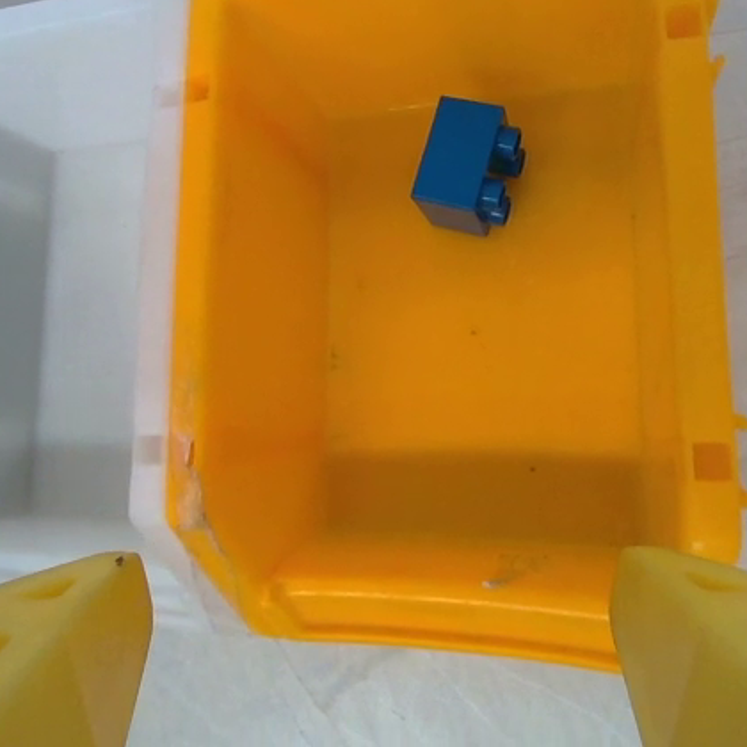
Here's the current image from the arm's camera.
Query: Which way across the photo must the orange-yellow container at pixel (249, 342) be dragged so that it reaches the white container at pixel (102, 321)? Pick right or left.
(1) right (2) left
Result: (2)
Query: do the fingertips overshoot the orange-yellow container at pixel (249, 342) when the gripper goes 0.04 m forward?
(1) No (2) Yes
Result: (1)
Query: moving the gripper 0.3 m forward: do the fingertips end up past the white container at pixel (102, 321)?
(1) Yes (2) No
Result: (1)
